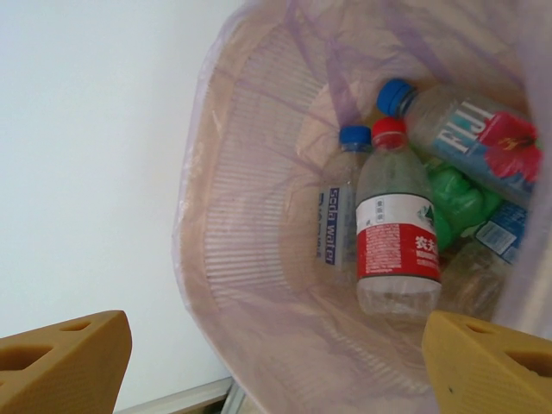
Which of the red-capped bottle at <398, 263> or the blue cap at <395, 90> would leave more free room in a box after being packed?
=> the blue cap
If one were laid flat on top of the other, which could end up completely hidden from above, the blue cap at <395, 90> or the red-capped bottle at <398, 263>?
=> the blue cap
